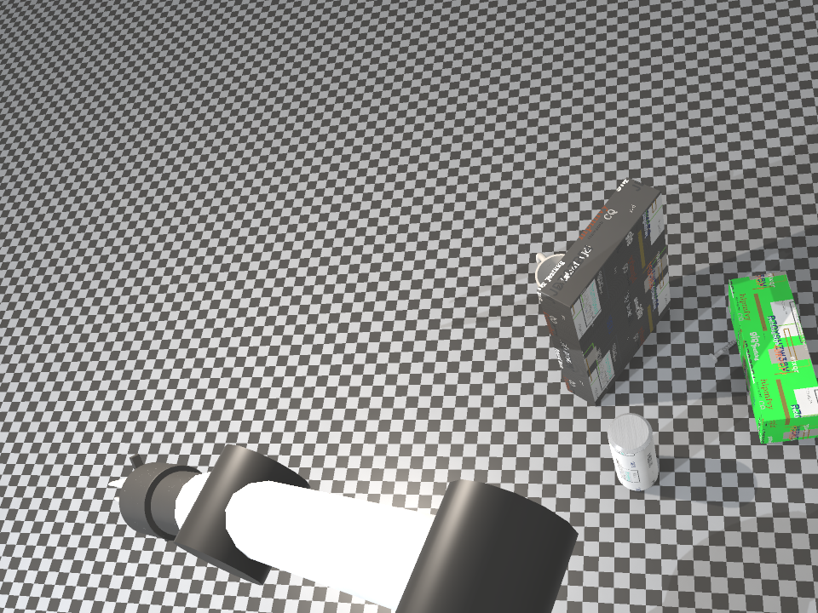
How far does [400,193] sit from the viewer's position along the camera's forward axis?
1.557m

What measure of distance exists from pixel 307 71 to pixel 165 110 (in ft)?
1.043

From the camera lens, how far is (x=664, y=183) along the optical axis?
1.409m

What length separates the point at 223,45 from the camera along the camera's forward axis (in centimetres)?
193.0

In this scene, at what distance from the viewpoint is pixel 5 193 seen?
1874 mm

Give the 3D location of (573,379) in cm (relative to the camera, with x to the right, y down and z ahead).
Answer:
(22.4, 9.9, 121.5)

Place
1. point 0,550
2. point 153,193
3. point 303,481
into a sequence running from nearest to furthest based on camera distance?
point 303,481 → point 0,550 → point 153,193

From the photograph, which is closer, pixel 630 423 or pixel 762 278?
pixel 630 423

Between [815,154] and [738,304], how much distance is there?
1.114ft

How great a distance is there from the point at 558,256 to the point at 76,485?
33.16 inches

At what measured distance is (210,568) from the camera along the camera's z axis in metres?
1.281

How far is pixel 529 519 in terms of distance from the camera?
529 mm

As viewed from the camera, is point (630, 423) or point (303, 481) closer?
point (303, 481)

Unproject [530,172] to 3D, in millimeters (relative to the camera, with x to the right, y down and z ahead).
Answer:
(204, -226, 1499)

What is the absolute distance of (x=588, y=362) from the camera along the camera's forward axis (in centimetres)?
114.5

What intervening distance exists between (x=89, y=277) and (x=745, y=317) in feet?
3.788

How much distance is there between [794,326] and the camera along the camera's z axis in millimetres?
1146
